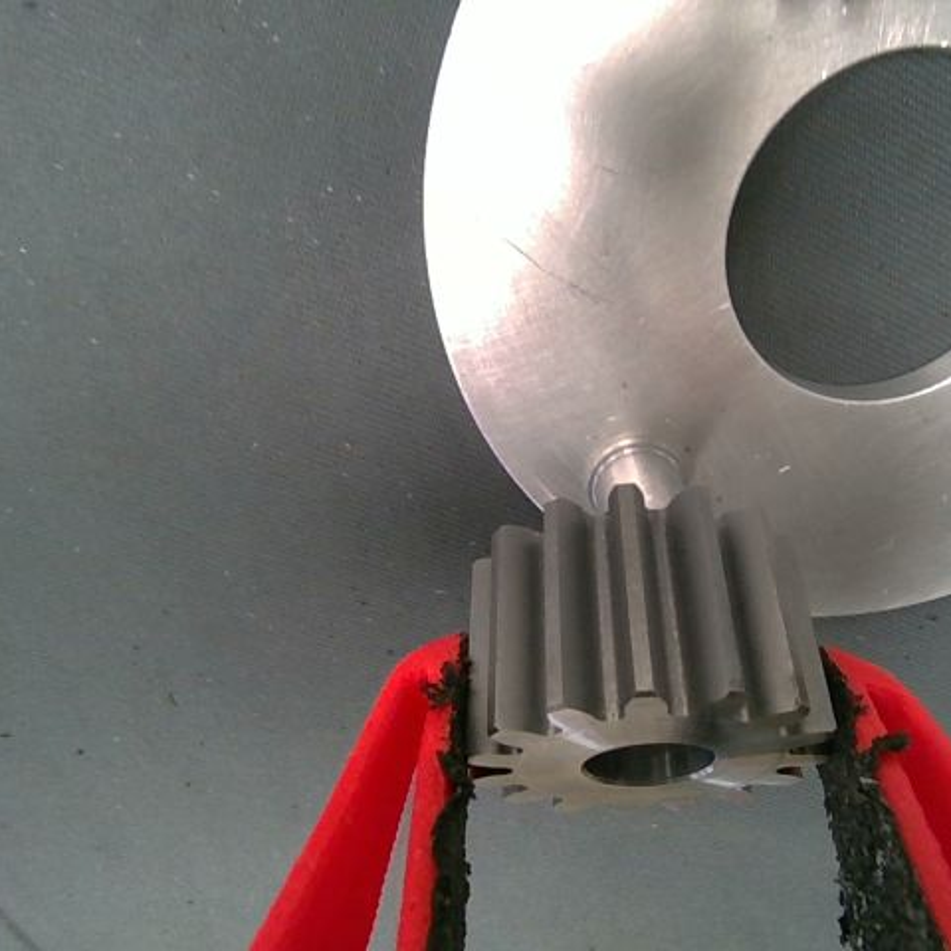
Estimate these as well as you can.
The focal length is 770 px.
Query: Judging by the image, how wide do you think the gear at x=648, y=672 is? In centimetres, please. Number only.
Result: 3.8
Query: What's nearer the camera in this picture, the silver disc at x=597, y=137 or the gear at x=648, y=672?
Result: gear
